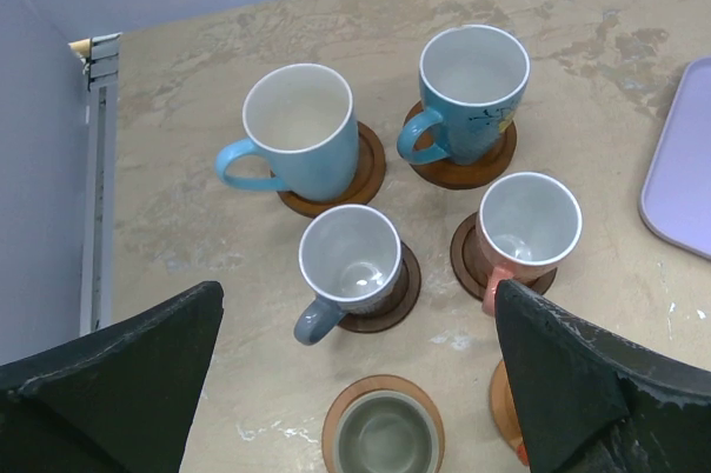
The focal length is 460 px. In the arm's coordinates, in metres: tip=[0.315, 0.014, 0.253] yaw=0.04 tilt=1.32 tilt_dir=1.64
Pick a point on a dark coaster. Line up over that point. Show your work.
Dark coaster: at (398, 304)
Where the gripper would land: (394, 387)
Gap right in the image ~ 0.004 m
Gap up in the image ~ 0.065 m
Image right, in the arm's axes = (cos(yaw), sin(yaw)) = (cos(0.04), sin(0.04)) = (0.999, 0.040)
Image up, in the arm's axes = (-sin(yaw), cos(yaw)) = (-0.040, 0.999)
Move = gap right * image right + gap up * image up = 0.004 * (0.999, 0.040) + 0.065 * (-0.040, 0.999) = (0.001, 0.065) m
Goal = tip + move = (0.315, 0.014) + (0.001, 0.065) = (0.316, 0.079) m
Length of the move = sqrt(0.001**2 + 0.065**2) = 0.065 m
Lined up to begin with (within 0.02 m)? 0.065 >= 0.02, so no
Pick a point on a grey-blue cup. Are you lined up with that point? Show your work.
Grey-blue cup: at (349, 251)
Where the gripper would land: (394, 387)
Gap right in the image ~ -0.033 m
Gap up in the image ~ 0.097 m
Image right, in the arm's axes = (cos(yaw), sin(yaw)) = (cos(0.04), sin(0.04)) = (0.999, 0.040)
Image up, in the arm's axes = (-sin(yaw), cos(yaw)) = (-0.040, 0.999)
Move = gap right * image right + gap up * image up = -0.033 * (0.999, 0.040) + 0.097 * (-0.040, 0.999) = (-0.037, 0.096) m
Goal = tip + move = (0.315, 0.014) + (-0.037, 0.096) = (0.278, 0.110) m
Length of the move = sqrt((-0.037)**2 + 0.096**2) = 0.103 m
Lined up (within 0.02 m)? 0.103 >= 0.02, so no
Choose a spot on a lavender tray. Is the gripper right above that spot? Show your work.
Lavender tray: at (697, 195)
Where the gripper would land: (394, 387)
Gap right in the image ~ 0.273 m
Gap up in the image ~ 0.157 m
Image right, in the arm's axes = (cos(yaw), sin(yaw)) = (cos(0.04), sin(0.04)) = (0.999, 0.040)
Image up, in the arm's axes = (-sin(yaw), cos(yaw)) = (-0.040, 0.999)
Move = gap right * image right + gap up * image up = 0.273 * (0.999, 0.040) + 0.157 * (-0.040, 0.999) = (0.266, 0.168) m
Goal = tip + move = (0.315, 0.014) + (0.266, 0.168) = (0.581, 0.182) m
Length of the move = sqrt(0.266**2 + 0.168**2) = 0.315 m
Lined up (within 0.02 m)? 0.315 >= 0.02, so no
